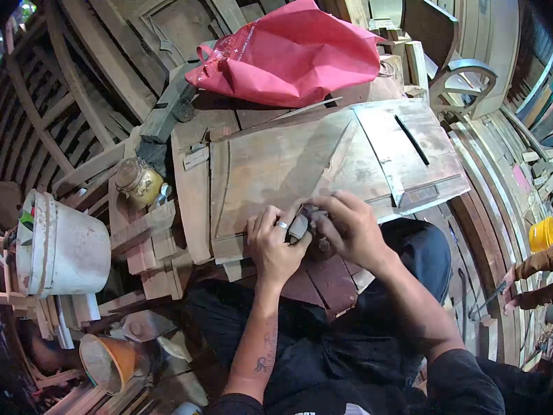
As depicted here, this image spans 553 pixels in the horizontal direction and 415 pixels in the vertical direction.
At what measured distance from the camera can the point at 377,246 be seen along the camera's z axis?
279 mm

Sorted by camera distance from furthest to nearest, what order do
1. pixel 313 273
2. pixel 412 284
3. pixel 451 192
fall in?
pixel 313 273
pixel 451 192
pixel 412 284

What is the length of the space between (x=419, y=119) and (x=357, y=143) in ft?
0.641

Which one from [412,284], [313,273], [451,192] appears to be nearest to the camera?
[412,284]

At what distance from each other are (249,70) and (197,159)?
0.236m

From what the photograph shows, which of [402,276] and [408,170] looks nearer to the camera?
[402,276]

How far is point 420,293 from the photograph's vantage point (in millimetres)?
263

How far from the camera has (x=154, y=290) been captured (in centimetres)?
55.6

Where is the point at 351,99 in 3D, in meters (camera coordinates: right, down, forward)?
(0.191, -0.273, 0.466)

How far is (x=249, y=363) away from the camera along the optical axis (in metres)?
0.318

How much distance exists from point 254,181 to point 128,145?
65.3 centimetres

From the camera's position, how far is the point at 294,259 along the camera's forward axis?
13.20 inches

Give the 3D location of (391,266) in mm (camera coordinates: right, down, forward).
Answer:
(175, 88, 281)

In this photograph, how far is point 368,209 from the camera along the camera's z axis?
28.6cm

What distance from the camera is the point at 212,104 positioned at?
0.528m

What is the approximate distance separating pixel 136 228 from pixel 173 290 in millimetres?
220

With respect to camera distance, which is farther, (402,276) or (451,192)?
(451,192)

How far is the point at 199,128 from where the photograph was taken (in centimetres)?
51.3

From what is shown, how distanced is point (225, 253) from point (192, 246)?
8.6 cm

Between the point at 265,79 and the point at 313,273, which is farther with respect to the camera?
the point at 313,273

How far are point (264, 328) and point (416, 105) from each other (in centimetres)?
61.1

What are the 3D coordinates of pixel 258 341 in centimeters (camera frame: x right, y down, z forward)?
(-3.2, 24.0, 32.5)

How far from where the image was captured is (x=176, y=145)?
508mm
